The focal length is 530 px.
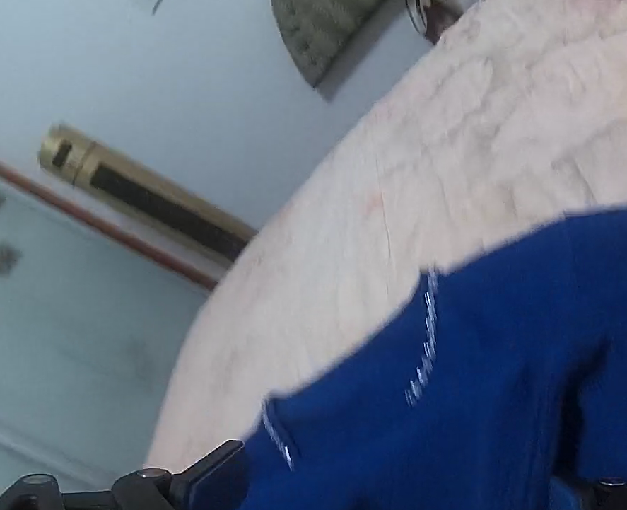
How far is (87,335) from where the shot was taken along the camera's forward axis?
133.0cm

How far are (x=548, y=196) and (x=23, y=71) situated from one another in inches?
63.11

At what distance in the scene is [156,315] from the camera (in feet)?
5.013

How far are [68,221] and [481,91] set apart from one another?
1.529 m

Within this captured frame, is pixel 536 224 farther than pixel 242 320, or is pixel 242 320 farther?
pixel 242 320

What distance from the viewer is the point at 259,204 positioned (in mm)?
1584

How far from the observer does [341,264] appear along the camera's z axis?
0.428m

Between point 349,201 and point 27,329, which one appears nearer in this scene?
point 349,201

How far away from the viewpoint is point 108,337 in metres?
1.369

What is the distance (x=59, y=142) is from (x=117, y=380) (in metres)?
0.632

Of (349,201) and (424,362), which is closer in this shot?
(424,362)

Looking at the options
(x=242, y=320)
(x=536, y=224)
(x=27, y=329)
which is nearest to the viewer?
(x=536, y=224)

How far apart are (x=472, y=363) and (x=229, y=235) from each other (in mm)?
1188

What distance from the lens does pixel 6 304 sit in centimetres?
124.0

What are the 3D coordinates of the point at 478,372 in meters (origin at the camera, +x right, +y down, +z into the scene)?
(0.065, 0.046, 0.198)

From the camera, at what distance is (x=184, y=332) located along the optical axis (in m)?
1.544

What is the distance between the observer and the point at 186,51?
133.0 centimetres

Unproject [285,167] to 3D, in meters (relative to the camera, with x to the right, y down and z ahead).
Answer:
(-0.082, -0.251, 1.513)

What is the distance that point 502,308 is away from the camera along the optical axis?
209 millimetres

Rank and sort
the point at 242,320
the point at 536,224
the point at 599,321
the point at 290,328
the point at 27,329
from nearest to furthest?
the point at 599,321
the point at 536,224
the point at 290,328
the point at 242,320
the point at 27,329

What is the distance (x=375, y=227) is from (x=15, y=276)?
1278 mm

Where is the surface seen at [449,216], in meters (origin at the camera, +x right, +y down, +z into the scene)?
(0.081, -0.024, 0.309)

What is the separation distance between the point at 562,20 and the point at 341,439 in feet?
1.017
